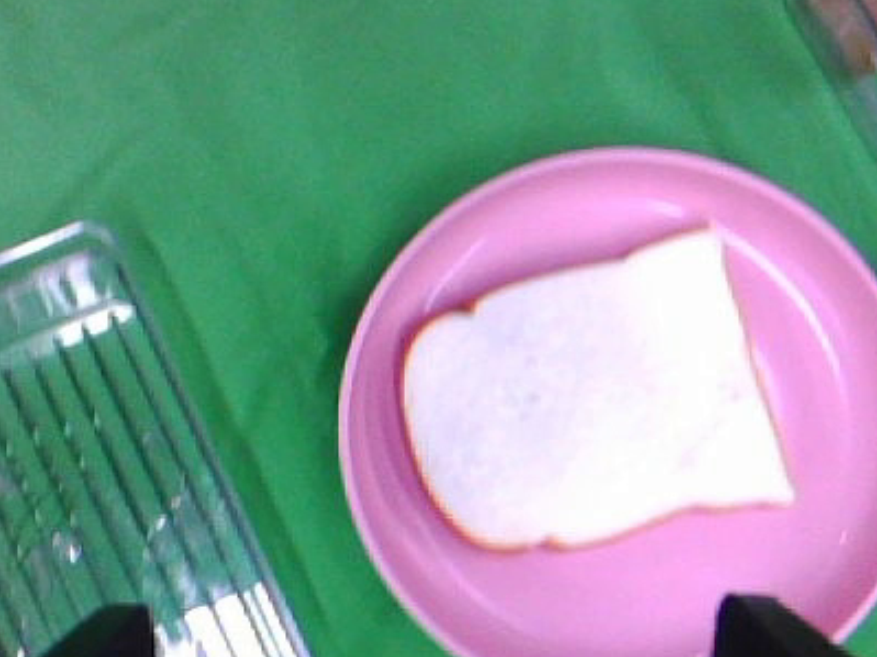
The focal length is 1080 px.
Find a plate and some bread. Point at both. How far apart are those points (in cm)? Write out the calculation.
Plate: pixel (598, 631), depth: about 40.0 cm
Bread: pixel (590, 405), depth: about 39.3 cm
Offset in the image plane: about 8.4 cm
Depth offset = 40.0 - 39.3 = 0.7 cm
Straight-line distance = sqrt(offset in the image plane^2 + depth offset^2) = sqrt(8.4^2 + 0.7^2) = 8.4 cm
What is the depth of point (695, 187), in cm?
40.3
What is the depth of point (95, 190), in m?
0.417
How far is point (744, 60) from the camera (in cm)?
43.7
